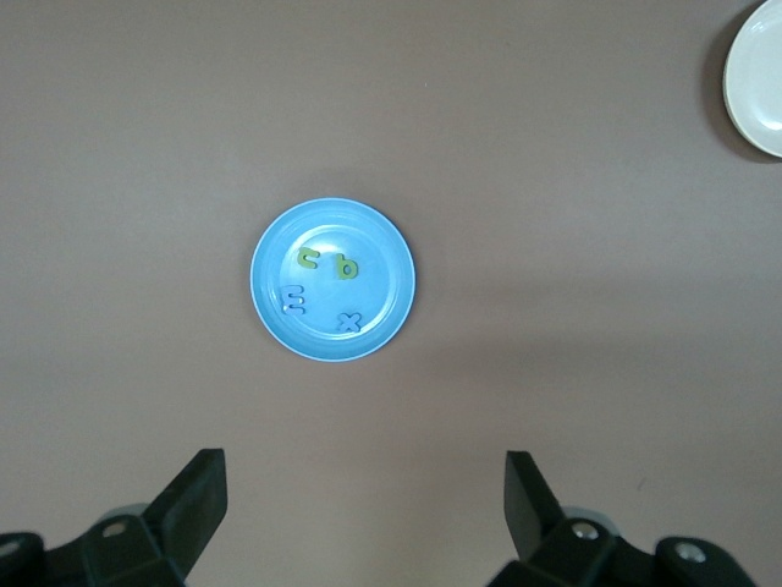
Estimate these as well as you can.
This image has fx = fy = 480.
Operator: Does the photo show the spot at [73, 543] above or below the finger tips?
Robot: below
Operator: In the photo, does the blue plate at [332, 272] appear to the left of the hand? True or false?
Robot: true
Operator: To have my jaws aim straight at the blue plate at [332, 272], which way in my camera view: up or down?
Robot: up
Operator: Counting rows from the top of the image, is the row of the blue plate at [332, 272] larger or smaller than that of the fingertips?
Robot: smaller
